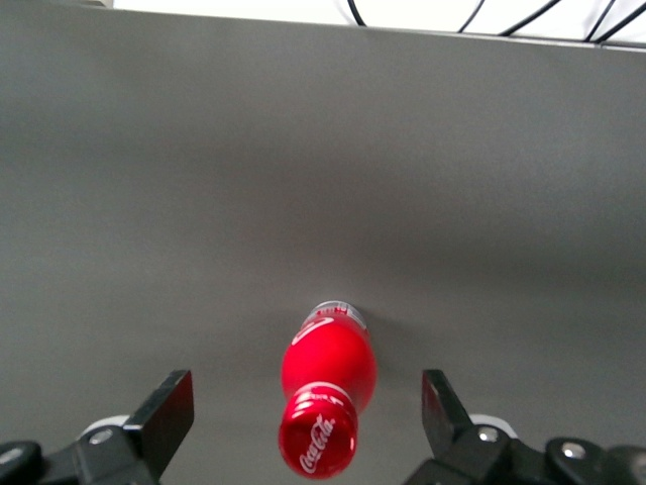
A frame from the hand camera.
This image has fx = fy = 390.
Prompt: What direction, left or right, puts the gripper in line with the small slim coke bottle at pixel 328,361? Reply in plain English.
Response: Right for the small slim coke bottle at pixel 328,361.

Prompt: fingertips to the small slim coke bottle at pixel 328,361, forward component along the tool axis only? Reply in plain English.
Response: 2.5 cm.

